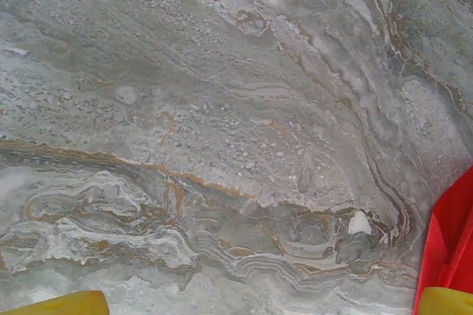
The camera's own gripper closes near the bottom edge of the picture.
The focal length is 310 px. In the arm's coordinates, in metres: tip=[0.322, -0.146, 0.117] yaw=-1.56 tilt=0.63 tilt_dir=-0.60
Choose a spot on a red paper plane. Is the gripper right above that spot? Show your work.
Red paper plane: pixel (468, 218)
Going straight down, the gripper lands at: (196, 257)
Error right in the image ≈ 0.224 m
Error up in the image ≈ 0.022 m
Image right, in the arm's axes = (cos(yaw), sin(yaw)) = (cos(-1.56), sin(-1.56)) = (0.011, -1.000)
Image up, in the arm's axes = (-sin(yaw), cos(yaw)) = (1.000, 0.011)
Move = error right · image right + error up · image up = 0.224 · (0.011, -1.000) + 0.022 · (1.000, 0.011) = (0.024, -0.224) m
New position = tip + move = (0.322, -0.146) + (0.024, -0.224) = (0.346, -0.370) m
Distance to move = √(0.024² + (-0.224)²) = 0.225 m
Lined up (within 0.02 m)? 0.225 ≥ 0.02, so no
